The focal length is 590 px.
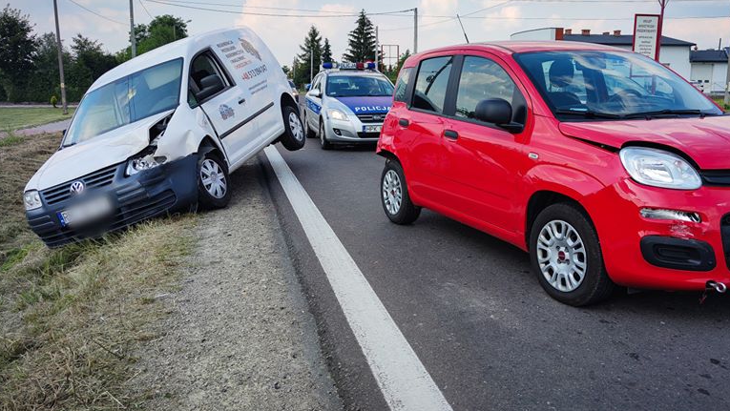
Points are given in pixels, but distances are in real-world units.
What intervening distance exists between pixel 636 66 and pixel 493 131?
134 centimetres

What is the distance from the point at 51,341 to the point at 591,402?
10.4 ft

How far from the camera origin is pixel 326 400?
2846mm

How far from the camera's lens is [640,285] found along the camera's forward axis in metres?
3.40

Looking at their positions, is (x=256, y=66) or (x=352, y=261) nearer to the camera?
(x=352, y=261)

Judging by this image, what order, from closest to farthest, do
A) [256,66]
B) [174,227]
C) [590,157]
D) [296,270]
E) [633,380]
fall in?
[633,380]
[590,157]
[296,270]
[174,227]
[256,66]

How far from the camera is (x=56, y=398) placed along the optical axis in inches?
115

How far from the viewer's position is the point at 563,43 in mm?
4913

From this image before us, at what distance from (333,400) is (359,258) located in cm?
221

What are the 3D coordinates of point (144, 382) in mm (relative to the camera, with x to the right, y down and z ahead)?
(-1112, 897, 3075)

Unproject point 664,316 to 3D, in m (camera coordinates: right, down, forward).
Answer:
(1.88, 0.69, 3.60)

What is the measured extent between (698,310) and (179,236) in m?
4.60

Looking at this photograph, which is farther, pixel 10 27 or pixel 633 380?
pixel 10 27

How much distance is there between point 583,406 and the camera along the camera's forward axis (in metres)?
2.67

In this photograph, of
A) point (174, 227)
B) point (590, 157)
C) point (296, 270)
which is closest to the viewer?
point (590, 157)

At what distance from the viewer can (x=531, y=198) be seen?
4025mm

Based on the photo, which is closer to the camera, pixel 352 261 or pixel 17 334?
pixel 17 334

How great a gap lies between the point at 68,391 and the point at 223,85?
5887mm

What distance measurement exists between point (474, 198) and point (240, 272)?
197 cm

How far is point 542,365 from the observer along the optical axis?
3.07 metres

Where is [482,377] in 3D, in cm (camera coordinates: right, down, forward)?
(60, 87, 298)

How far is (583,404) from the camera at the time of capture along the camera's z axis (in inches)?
106

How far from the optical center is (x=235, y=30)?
9539 mm
